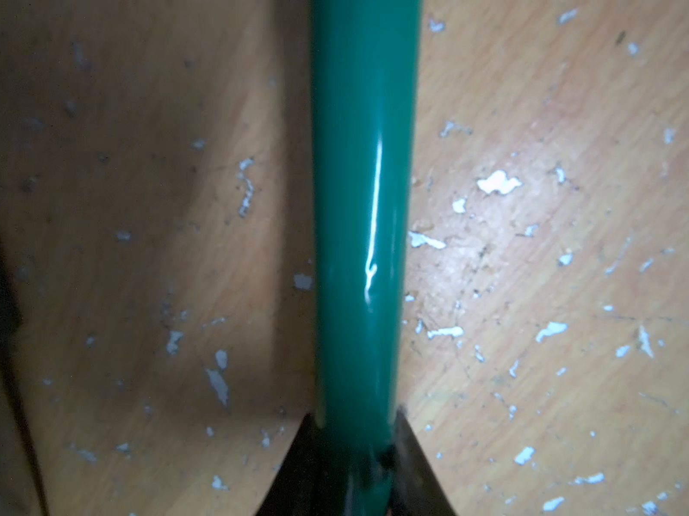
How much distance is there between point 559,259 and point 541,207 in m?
0.017

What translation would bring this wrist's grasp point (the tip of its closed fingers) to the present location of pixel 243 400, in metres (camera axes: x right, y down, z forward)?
(-0.035, -0.006, 0.003)

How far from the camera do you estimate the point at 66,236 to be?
0.265 ft

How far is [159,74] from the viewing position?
7.1 centimetres

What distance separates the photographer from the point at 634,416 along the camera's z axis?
0.106 metres

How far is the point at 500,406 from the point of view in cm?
10.3

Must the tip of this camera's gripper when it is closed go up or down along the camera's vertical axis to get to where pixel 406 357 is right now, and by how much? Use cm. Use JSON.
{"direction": "up", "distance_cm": 2.0}

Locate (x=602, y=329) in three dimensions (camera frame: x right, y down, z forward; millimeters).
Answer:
(85, 22, 95)

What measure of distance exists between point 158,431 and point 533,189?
5.56 inches

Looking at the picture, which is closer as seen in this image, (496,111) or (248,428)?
(496,111)

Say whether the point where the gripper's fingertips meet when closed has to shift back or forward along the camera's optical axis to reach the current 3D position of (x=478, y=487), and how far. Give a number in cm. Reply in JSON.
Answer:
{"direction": "forward", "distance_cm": 1.9}

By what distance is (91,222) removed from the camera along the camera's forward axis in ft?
0.262

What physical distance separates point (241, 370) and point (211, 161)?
0.202ft

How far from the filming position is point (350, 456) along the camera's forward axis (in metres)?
0.072

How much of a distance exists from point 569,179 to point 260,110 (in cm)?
8.6

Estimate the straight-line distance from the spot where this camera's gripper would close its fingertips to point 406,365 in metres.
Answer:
0.027

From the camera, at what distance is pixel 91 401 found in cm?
9.7

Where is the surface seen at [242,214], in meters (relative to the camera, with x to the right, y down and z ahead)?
(-0.028, -0.011, 0.081)

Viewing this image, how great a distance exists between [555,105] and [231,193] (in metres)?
0.088

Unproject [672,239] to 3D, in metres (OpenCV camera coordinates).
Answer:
(0.099, -0.005, 0.087)

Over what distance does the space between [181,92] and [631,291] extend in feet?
0.463

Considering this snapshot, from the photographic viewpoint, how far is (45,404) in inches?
3.79

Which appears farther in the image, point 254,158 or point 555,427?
point 555,427

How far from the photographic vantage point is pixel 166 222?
3.17 inches

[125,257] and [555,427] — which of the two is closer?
[125,257]
